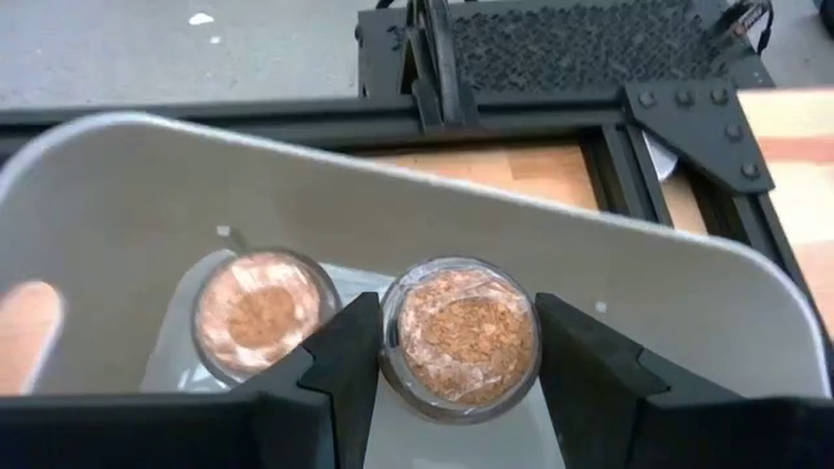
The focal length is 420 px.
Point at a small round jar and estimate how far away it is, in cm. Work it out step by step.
Location: (461, 343)
Endpoints: (460, 258), (460, 424)
Apparent size = 424 - 258 = 166 px
Physical size ~ 3.3 cm
Distance = focal length * physical size / apparent size = 420 * 3.3 / 166 = 8.3 cm
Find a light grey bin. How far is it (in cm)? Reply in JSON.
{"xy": [123, 188], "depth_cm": 11.0}
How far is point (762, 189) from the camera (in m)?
0.187
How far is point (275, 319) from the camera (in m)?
0.099
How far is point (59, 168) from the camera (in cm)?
9.6
